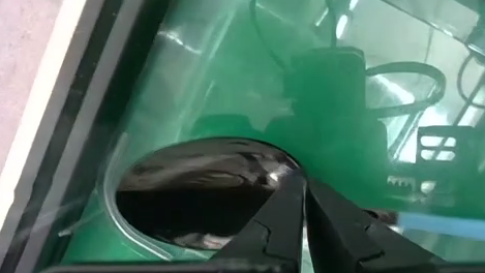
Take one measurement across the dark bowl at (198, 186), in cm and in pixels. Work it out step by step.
Actual size ≈ 4.6 cm
Opposite edges: (151, 236), (240, 138)
Apparent size = sqrt((240 - 151)^2 + (236 - 138)^2) = 132 px
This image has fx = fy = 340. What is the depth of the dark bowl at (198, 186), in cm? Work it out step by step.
Distance = focal length * actual size / apparent size = 340 * 4.6 / 132 = 11.8 cm
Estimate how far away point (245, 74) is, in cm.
11.8
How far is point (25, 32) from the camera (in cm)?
12.0
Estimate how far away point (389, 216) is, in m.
0.118
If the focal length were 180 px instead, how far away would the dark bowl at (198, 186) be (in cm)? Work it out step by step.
Distance = focal length * actual size / apparent size = 180 * 4.6 / 132 = 6.3 cm
